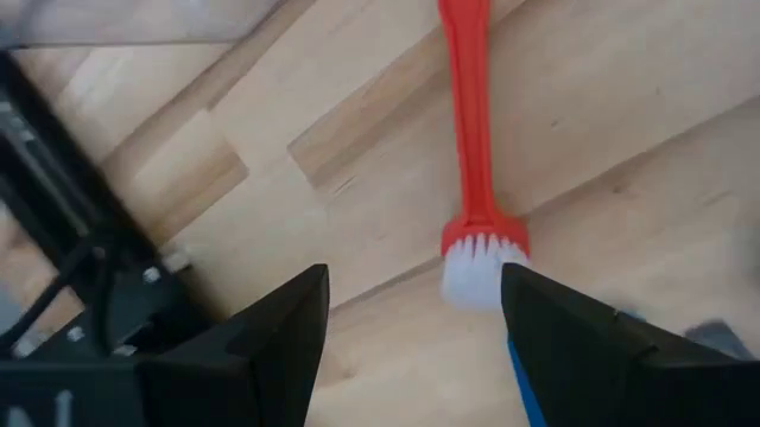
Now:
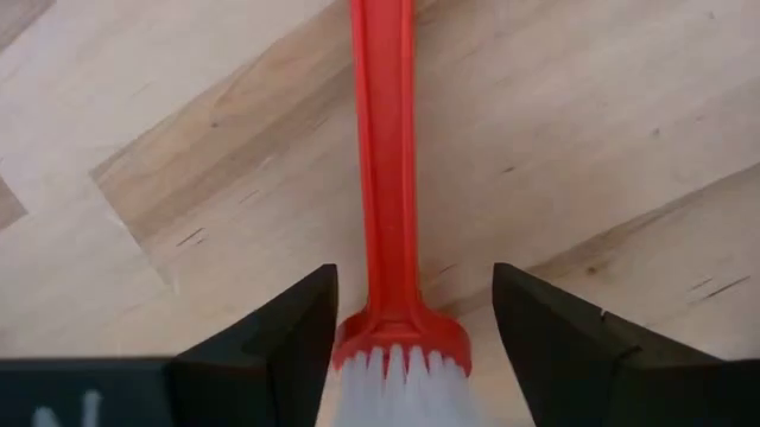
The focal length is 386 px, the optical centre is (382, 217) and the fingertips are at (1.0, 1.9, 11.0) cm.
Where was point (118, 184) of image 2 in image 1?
[302, 151]
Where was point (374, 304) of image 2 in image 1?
[466, 210]
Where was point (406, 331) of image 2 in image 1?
[487, 225]
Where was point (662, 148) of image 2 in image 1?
[662, 101]
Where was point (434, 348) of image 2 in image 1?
[504, 234]
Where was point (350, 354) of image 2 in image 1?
[452, 241]
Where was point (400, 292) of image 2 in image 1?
[481, 200]
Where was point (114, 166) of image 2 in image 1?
[301, 140]
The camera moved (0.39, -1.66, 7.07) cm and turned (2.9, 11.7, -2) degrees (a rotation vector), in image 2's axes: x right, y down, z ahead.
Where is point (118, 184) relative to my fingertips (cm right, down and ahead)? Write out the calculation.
In image 1: (302, 151)
Lens distortion: small
Corrected for the turn = (302, 151) rotated by (-2.9, -11.7, 2) degrees = (218, 163)
Parallax in x = 218 - 118 = 100 px
Pixels from centre = 218 - 382 = -164 px
Depth = (focal length * move right - pixels from centre * move ahead) / parallax = (386 * 0.39 - (-164) * 7.07) / 100 = (150.54 - (-1159.48)) / 100 = 1310.02 / 100 = 13.1 cm
Right of the camera = (x - centre x) * depth / focal length = (118 - 382) * 13.1 / 386 = -9.0 cm
Down from the camera = (y - centre y) * depth / focal length = (184 - 217) * 13.1 / 386 = -1.1 cm
Offset = (right, down, depth) - fingertips = (-9.0, -1.1, 13.1) - (1.0, 1.9, 11.0) = (-10.0, -3.0, 2.1) cm
Between the fingers? no
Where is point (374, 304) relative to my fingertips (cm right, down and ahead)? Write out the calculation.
In image 1: (466, 210)
Lens distortion: small
Corrected for the turn = (466, 210) rotated by (-2.9, -11.7, 2) degrees = (386, 231)
Parallax in y = 231 - 304 = -73 px
Pixels from centre = 231 - 217 = 14 px
Depth = (focal length * move down - pixels from centre * move ahead) / parallax = (386 * (-1.66) - 14 * 7.07) / (-73) = (-640.76 - 98.98) / (-73) = -739.74 / (-73) = 10.1 cm
Right of the camera = (x - centre x) * depth / focal length = (374 - 382) * 10.1 / 386 = -0.2 cm
Down from the camera = (y - centre y) * depth / focal length = (304 - 217) * 10.1 / 386 = 2.3 cm
Offset = (right, down, depth) - fingertips = (-0.2, 2.3, 10.1) - (1.0, 1.9, 11.0) = (-1.2, 0.4, -0.9) cm
Between the fingers? yes
